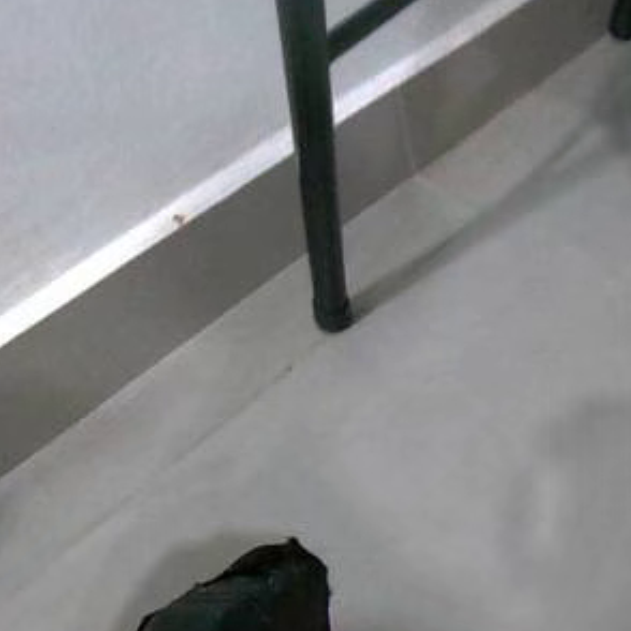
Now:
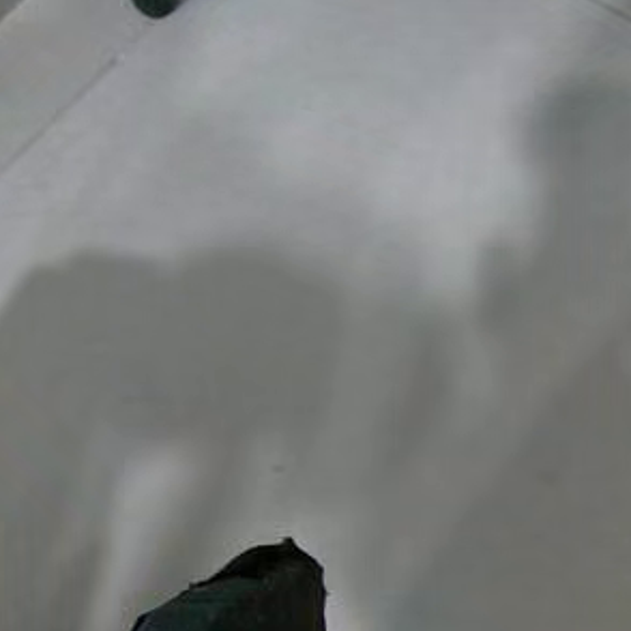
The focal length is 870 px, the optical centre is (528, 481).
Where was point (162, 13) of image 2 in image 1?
[339, 329]
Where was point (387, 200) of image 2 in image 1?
[537, 494]
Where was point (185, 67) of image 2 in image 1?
[354, 373]
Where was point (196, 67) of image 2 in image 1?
[363, 373]
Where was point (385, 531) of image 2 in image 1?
out of view
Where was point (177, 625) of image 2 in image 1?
on the gripper
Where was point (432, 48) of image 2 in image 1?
[579, 362]
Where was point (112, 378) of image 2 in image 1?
out of view
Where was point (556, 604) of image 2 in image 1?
out of view
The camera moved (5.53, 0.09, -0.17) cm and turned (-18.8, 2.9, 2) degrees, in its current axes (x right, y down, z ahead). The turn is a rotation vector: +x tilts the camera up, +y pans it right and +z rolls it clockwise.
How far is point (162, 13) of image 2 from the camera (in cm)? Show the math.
In image 1: (339, 329)
Lens distortion: small
With the camera's turn undone = (339, 329) rotated by (18.8, -2.9, -2) degrees = (254, 9)
Parallax in x = 254 - 162 = 92 px
Pixels from centre = 254 - 528 = -274 px
Depth = (focal length · move right - pixels from centre · move ahead) / parallax = (870 · 5.53 - (-274) · (-0.17)) / 92 = (4811.1 - 46.58) / 92 = 4764.52 / 92 = 51.8 cm
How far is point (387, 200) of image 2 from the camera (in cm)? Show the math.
In image 1: (537, 494)
Lens distortion: small
With the camera's turn undone = (537, 494) rotated by (18.8, -2.9, -2) degrees = (487, 200)
Parallax in x = 487 - 387 = 100 px
Pixels from centre = 487 - 528 = -41 px
Depth = (focal length · move right - pixels from centre · move ahead) / parallax = (870 · 5.53 - (-41) · (-0.17)) / 100 = (4811.1 - 6.97) / 100 = 4804.13 / 100 = 48.0 cm
